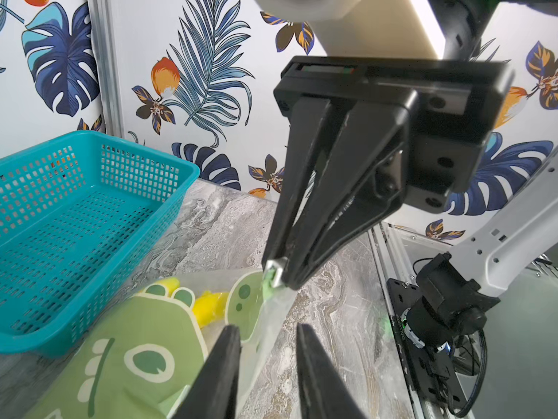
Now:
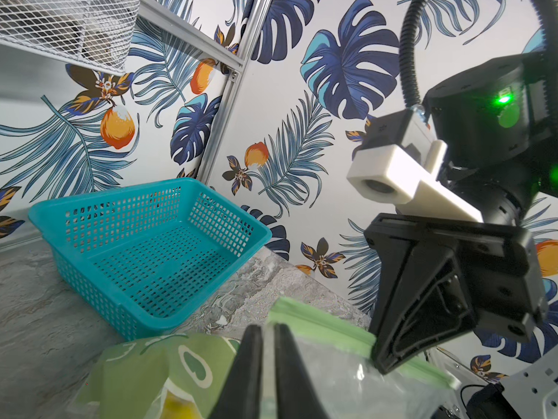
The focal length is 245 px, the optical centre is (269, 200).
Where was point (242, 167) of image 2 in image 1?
[155, 97]
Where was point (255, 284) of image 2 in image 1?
[198, 228]
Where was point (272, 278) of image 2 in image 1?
[219, 215]
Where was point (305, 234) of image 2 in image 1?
[249, 156]
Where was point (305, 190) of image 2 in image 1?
[235, 105]
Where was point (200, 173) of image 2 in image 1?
[107, 120]
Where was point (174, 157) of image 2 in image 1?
[56, 108]
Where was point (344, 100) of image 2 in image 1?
out of view
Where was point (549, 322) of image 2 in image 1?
[493, 174]
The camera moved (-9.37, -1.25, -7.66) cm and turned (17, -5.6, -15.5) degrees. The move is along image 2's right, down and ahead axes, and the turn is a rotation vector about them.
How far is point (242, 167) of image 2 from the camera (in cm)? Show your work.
Match in image 1: (155, 97)
Lens distortion: small, but non-square pixels can throw off triangulation
Depth: about 78.3 cm
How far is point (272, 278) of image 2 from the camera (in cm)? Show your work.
Match in image 1: (219, 215)
Lens distortion: small
Without the rotation = (219, 215) rotated by (-17, 5.6, 15.5) degrees = (229, 278)
Parallax in x = 229 - 272 = -43 px
Pixels from centre = 229 - 269 = -40 px
Depth = (focal length * move right - pixels from centre * move ahead) / parallax = (245 * (-9.37) - (-40) * (-7.66)) / (-43) = (-2295.65 - 306.4) / (-43) = -2602.05 / (-43) = 60.5 cm
